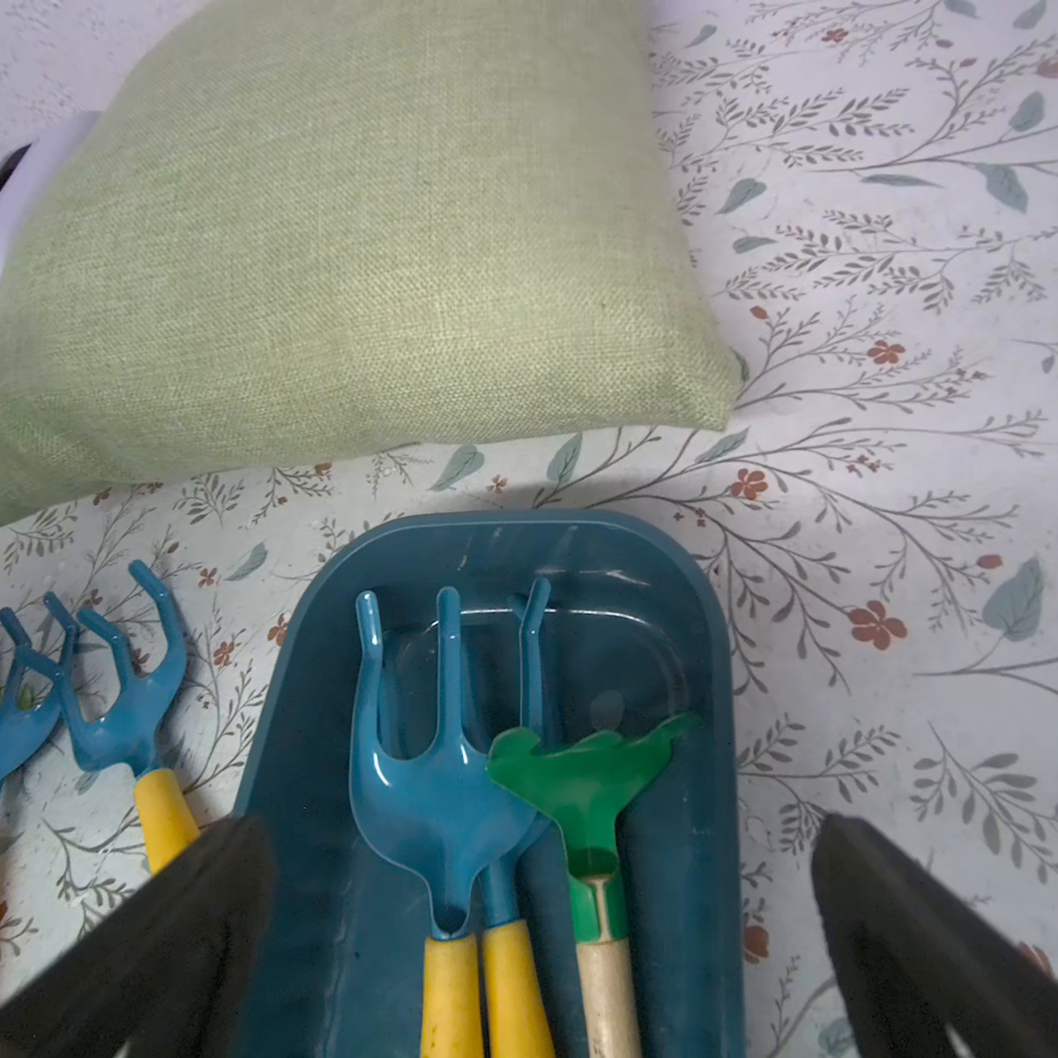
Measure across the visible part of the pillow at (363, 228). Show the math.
True span ≈ 32.0 cm
Edges: (1, 281), (667, 184)
Span in pixels = sqrt((667 - 1)^2 + (281 - 184)^2) = 673 px
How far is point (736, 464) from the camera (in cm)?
28.0
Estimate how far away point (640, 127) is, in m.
0.273
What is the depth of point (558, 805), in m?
0.211
